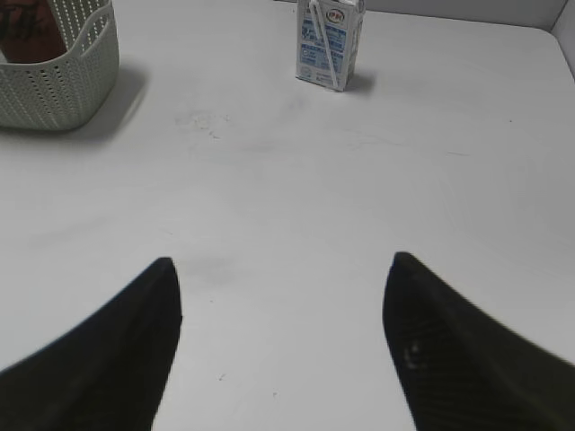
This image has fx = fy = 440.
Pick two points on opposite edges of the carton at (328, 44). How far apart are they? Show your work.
Real span ~ 7.1 cm
Edges: (298, 44), (358, 45)
Span in the image = sqrt((358 - 298)**2 + (45 - 44)**2) = 60 px
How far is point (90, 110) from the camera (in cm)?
48.5
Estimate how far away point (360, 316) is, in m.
0.354
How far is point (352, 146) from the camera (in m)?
0.481
